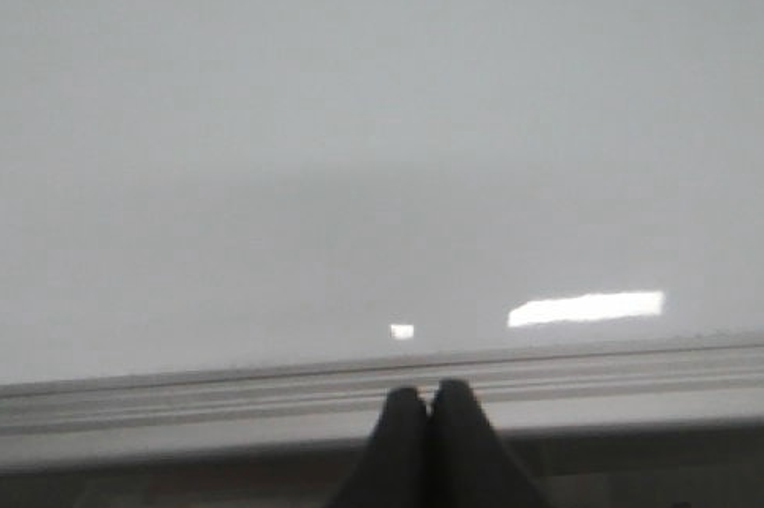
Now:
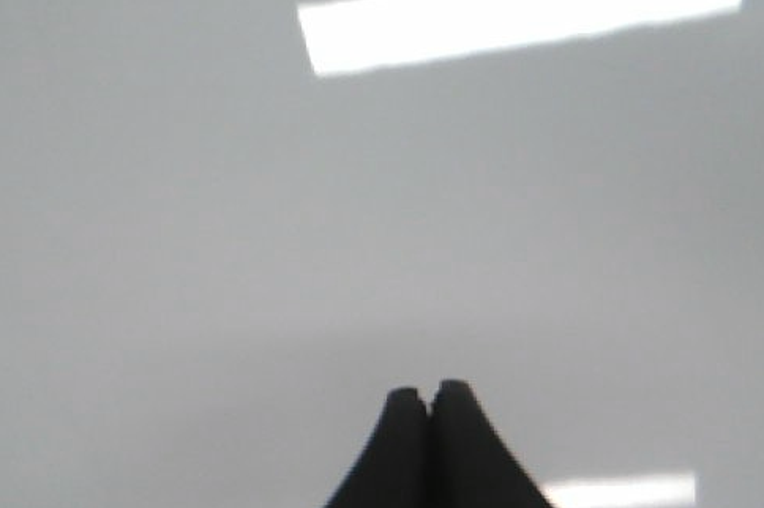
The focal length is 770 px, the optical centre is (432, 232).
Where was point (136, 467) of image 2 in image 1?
[66, 245]
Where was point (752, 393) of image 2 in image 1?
[742, 156]
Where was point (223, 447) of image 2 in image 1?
[162, 223]
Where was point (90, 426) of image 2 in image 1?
[10, 202]
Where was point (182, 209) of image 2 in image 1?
out of view
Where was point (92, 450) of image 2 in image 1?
[14, 227]
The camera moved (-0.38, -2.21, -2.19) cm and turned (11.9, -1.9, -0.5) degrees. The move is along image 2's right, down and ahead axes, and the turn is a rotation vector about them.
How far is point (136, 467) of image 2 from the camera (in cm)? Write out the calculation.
Match in image 1: (66, 245)
Lens distortion: small
With the camera's turn undone = (66, 245) rotated by (-11.9, 1.9, 0.5) degrees = (87, 403)
Disparity in y = 403 - 467 = -64 px
Pixels from centre = 403 - 232 = 171 px
Depth = (focal length * move down - pixels from centre * move ahead) / disparity = (770 * (-2.21) - 171 * (-2.19)) / (-64) = (-1701.7 - (-374.49)) / (-64) = -1327.21 / (-64) = 20.7 cm
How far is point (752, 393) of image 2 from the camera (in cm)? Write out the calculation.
Match in image 1: (742, 156)
Lens distortion: small
With the camera's turn undone = (742, 156) rotated by (-11.9, 1.9, 0.5) degrees = (773, 319)
Disparity in y = 319 - 393 = -74 px
Pixels from centre = 319 - 232 = 87 px
Depth = (focal length * move down - pixels from centre * move ahead) / disparity = (770 * (-2.21) - 87 * (-2.19)) / (-74) = (-1701.7 - (-190.53)) / (-74) = -1511.17 / (-74) = 20.4 cm
